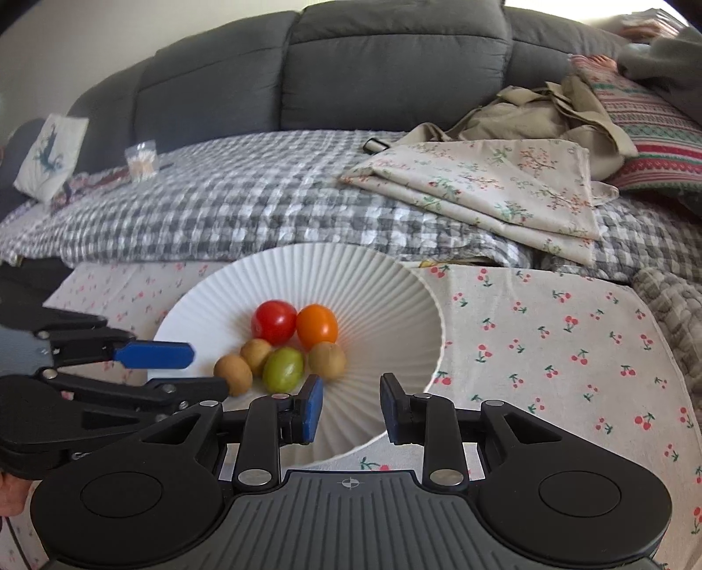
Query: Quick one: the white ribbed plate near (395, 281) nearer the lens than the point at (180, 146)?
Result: yes
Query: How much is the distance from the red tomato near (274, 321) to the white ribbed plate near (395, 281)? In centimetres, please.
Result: approx. 9.8 centimetres
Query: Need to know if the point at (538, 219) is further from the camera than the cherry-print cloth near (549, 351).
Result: yes
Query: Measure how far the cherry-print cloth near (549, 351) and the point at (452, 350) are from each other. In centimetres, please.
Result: approx. 8.0 centimetres
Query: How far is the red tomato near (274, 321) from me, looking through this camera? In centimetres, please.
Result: approx. 23.6 centimetres
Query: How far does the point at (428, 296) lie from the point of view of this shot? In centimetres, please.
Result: approx. 23.1 centimetres
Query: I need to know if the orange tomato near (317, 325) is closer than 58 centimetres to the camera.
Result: yes
